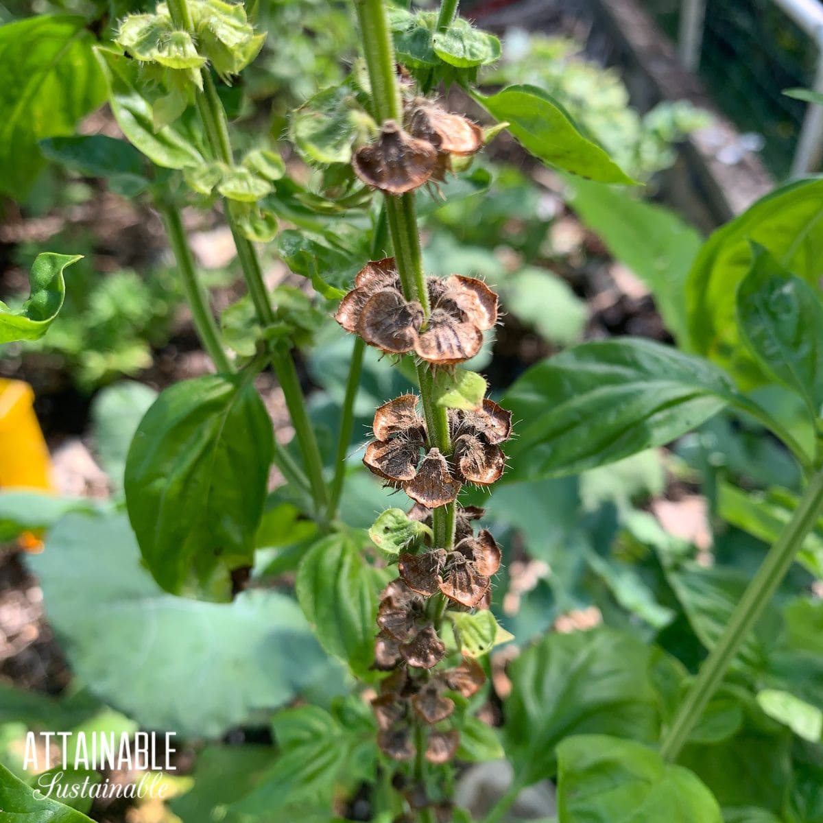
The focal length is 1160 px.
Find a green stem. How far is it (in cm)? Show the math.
Position in the image: (194, 289)
Edges: (164, 203), (225, 373)
Apparent size = √((225 − 164)² + (373 − 203)²) = 181 px
Physical size ≈ 2.4 cm
Depth = focal length × physical size ÷ apparent size = 1160 × 2.4 ÷ 181 = 15.4 cm
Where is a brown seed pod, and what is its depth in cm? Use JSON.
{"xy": [395, 160], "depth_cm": 10.4}
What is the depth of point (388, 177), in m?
0.103
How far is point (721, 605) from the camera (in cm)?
17.4
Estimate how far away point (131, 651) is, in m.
0.193
